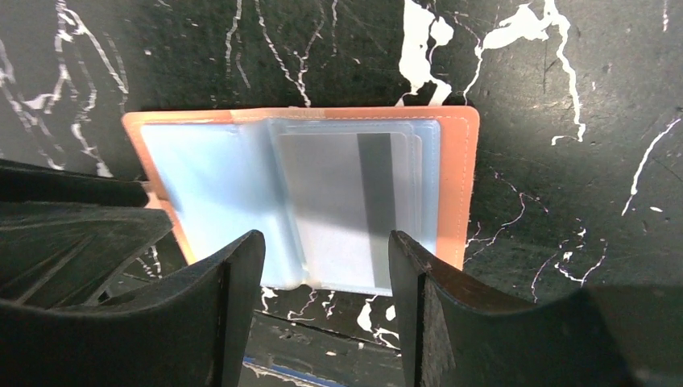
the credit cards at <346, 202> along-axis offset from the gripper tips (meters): 0.016
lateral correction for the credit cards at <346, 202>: right
